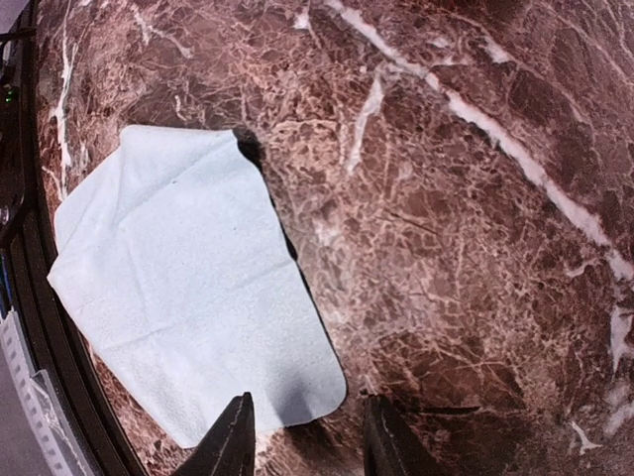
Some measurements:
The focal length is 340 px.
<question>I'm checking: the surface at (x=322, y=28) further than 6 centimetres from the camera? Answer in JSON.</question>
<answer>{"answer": true}</answer>
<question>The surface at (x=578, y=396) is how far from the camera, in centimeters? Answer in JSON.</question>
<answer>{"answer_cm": 7.3}</answer>
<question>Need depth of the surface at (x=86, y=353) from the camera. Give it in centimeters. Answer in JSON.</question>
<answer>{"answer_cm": 14.4}</answer>
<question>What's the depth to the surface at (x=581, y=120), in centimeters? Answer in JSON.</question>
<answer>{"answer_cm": 7.7}</answer>
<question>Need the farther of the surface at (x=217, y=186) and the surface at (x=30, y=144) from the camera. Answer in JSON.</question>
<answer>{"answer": "surface at (x=30, y=144)"}</answer>
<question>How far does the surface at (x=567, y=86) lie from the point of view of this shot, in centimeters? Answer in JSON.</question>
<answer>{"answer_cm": 7.9}</answer>
